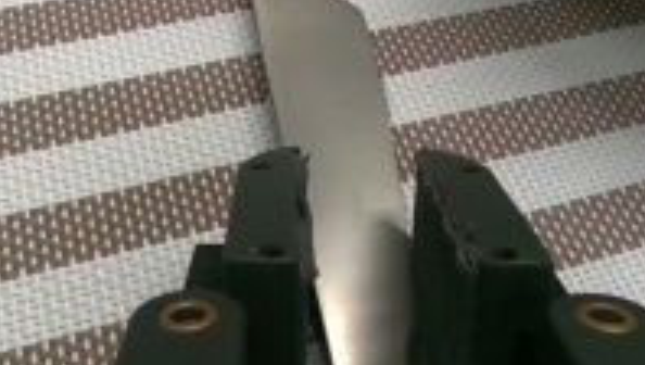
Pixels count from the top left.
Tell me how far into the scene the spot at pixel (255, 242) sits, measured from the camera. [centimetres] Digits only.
7.7
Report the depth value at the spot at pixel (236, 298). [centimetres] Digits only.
7.5
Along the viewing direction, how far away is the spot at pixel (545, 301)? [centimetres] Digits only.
7.5
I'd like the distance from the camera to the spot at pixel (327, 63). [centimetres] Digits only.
12.1
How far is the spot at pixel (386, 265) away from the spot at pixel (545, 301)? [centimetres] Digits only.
2.9
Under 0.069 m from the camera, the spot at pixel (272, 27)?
no
